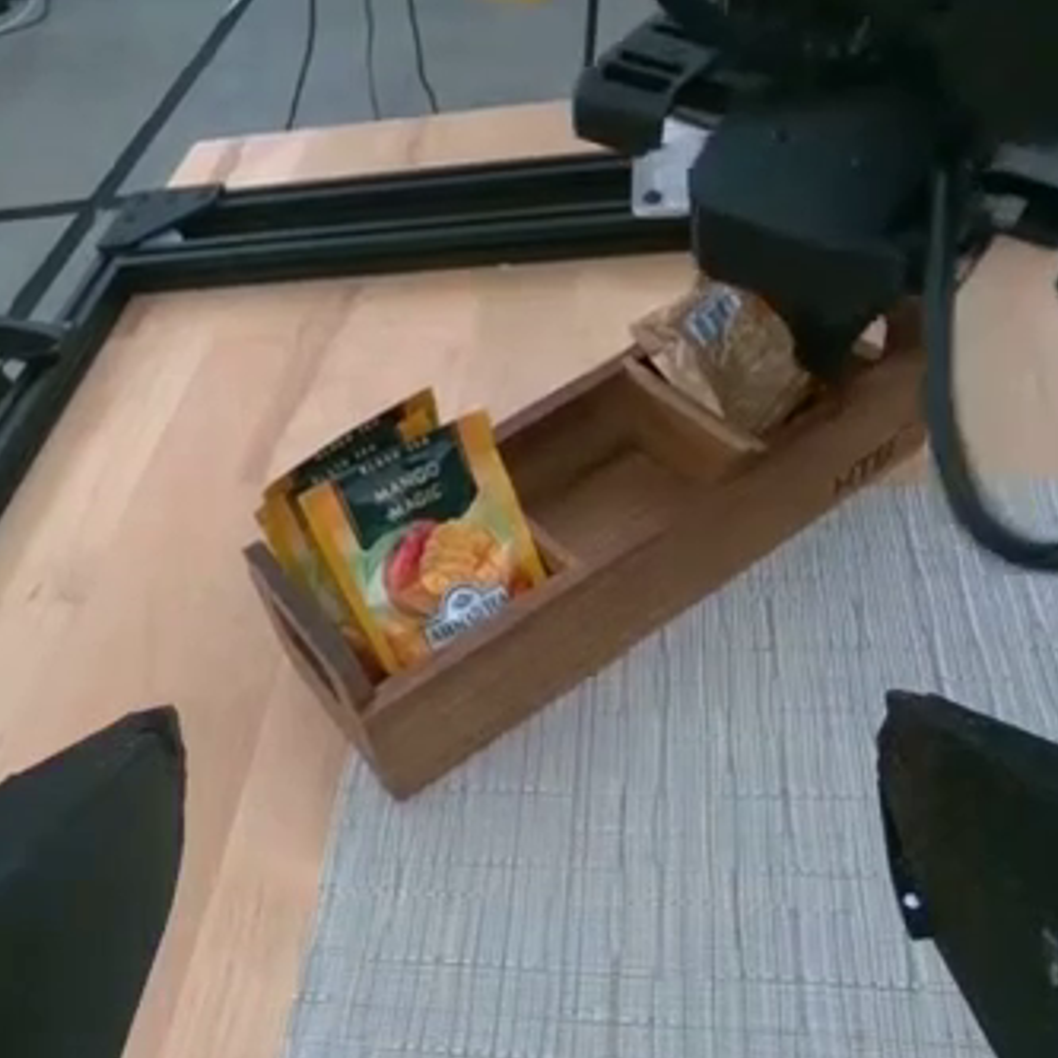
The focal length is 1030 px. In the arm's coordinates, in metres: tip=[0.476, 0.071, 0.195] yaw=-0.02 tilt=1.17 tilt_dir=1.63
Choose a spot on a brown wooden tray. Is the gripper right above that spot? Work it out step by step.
Brown wooden tray: at (513, 649)
Where the gripper would land: below the image
Gap right in the image ≈ -0.013 m
Gap up in the image ≈ 0.144 m
Image right, in the arm's axes = (cos(yaw), sin(yaw)) = (cos(-0.02), sin(-0.02)) = (1.000, -0.020)
Image up, in the arm's axes = (-sin(yaw), cos(yaw)) = (0.020, 1.000)
Move = gap right * image right + gap up * image up = -0.013 * (1.000, -0.020) + 0.144 * (0.020, 1.000) = (-0.010, 0.144) m
Target = tip + move = (0.476, 0.071) + (-0.010, 0.144) = (0.466, 0.215) m
Length of the move = sqrt((-0.010)^2 + 0.144^2) = 0.144 m
Lined up (within 0.02 m)? 0.144 >= 0.02, so no
